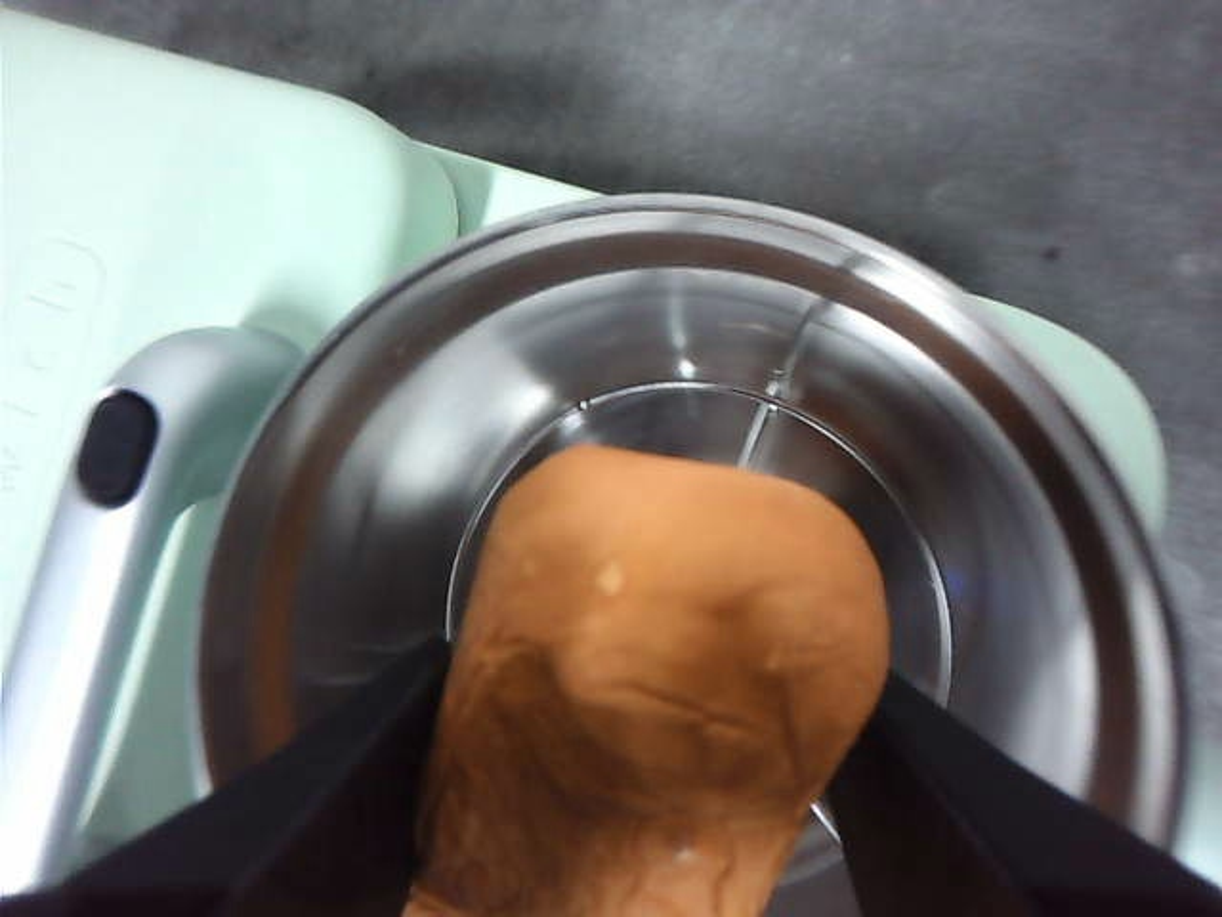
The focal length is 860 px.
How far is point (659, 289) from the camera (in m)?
0.143
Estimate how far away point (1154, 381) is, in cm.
24.7
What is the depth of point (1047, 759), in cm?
12.9
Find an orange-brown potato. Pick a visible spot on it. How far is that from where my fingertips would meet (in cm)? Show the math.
Where the fingertips would meet: pixel (633, 662), depth: about 12.3 cm
Orange-brown potato: pixel (669, 673), depth: about 8.4 cm
Forward = object depth - fingertip depth = 8.4 - 12.3 = -3.9 cm
Right of the fingertips: about 0.3 cm
Down from the fingertips: about -0.8 cm
Total distance = sqrt(forward^2 + right^2 + down^2) = sqrt((-3.9)^2 + 0.3^2 + (-0.8)^2) = 4.0 cm
